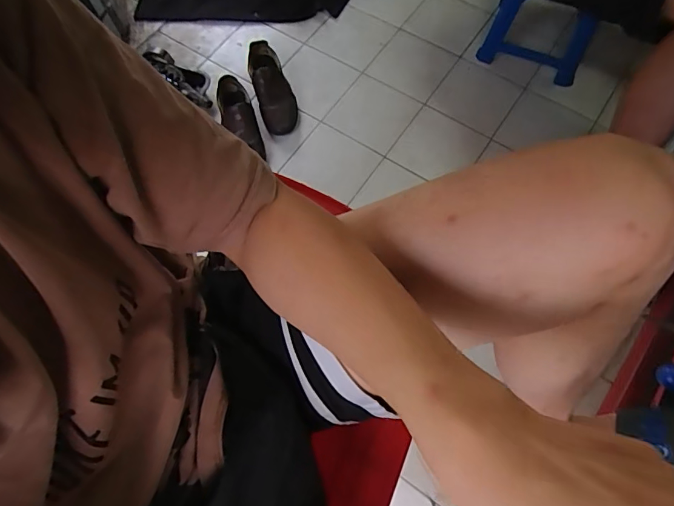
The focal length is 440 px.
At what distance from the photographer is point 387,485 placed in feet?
1.669

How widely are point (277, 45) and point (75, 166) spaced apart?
117.7 centimetres

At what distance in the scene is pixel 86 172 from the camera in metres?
0.240

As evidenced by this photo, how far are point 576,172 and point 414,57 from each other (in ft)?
3.711

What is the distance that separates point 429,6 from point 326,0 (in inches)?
12.14

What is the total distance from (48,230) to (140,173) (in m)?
0.058

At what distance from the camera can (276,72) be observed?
1180 mm

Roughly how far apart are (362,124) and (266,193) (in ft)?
2.998

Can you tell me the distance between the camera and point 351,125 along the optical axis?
117.1cm

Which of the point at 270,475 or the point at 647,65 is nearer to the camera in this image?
the point at 270,475

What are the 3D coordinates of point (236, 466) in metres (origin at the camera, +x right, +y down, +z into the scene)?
(-0.080, 0.169, 0.350)

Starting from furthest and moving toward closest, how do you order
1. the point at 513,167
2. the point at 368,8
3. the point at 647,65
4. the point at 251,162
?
the point at 368,8, the point at 647,65, the point at 251,162, the point at 513,167

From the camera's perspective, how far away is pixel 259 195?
311mm

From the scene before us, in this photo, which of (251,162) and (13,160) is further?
(251,162)

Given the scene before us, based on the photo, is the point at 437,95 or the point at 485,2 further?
the point at 485,2

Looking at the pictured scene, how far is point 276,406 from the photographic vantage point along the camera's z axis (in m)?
0.375

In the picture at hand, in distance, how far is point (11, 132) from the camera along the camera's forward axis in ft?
0.679

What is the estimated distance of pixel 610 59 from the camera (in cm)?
117.9

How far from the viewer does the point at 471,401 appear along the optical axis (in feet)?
0.636

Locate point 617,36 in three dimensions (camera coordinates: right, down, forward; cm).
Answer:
(73.6, -56.7, 116.4)

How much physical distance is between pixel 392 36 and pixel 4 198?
1281mm

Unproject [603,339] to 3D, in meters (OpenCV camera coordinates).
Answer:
(0.213, 0.069, 0.353)

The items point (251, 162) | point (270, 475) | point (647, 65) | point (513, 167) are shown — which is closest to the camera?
point (513, 167)
